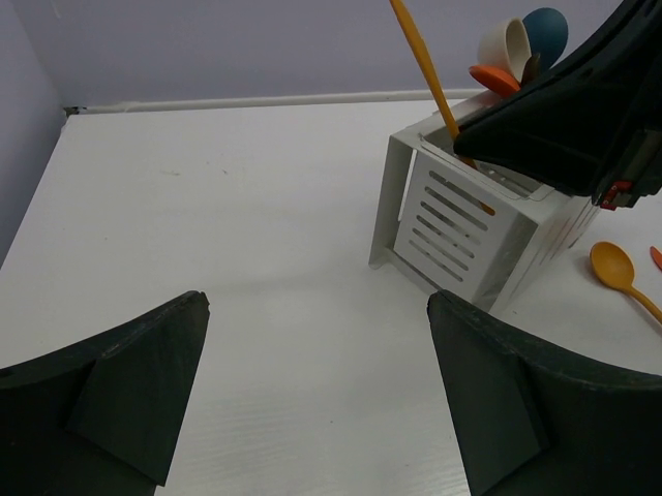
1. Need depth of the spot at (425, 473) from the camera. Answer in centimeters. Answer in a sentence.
The spot at (425, 473) lies at roughly 24.4 centimetres from the camera.
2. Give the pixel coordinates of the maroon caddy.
The camera can't see the maroon caddy from here.
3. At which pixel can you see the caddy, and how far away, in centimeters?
(455, 222), 26.4 centimetres
